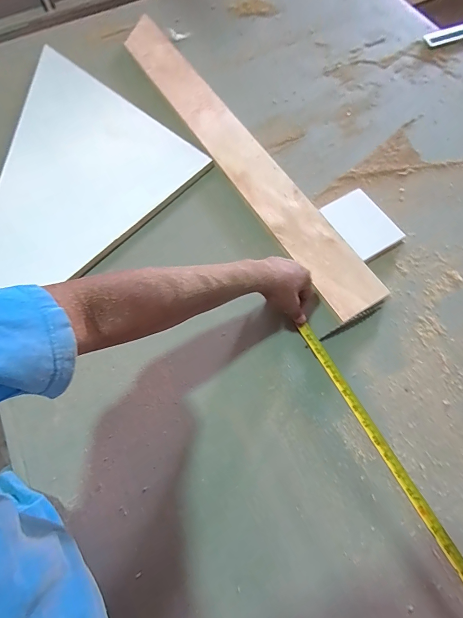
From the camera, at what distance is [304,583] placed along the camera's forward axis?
17.54 inches

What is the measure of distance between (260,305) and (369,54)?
78.8 centimetres

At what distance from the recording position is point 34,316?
0.27 m

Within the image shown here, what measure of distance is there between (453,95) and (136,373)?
38.14 inches

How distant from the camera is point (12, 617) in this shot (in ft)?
0.72

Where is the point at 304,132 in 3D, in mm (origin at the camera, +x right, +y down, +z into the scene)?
(168, -404, 786)

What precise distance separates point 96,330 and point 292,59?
2.984ft

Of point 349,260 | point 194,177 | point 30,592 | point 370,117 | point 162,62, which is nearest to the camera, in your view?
point 30,592

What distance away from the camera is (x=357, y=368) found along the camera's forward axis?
55.8cm

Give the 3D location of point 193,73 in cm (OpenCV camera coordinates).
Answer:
(-9.6, -58.6, 85.6)

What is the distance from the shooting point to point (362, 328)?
0.58m

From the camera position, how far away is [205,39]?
3.064ft

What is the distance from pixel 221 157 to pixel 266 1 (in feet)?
2.19

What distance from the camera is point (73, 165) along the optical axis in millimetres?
786

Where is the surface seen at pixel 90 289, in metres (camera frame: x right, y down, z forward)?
(-0.140, -0.020, 0.342)

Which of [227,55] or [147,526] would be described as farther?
[227,55]

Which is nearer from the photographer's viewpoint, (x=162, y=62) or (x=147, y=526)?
(x=147, y=526)

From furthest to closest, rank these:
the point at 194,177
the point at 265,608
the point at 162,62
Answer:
1. the point at 162,62
2. the point at 194,177
3. the point at 265,608

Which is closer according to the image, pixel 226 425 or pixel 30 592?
pixel 30 592

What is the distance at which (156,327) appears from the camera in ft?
1.33

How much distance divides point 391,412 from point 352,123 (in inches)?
25.52

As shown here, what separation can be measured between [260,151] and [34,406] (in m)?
0.64

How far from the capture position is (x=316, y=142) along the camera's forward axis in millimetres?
775
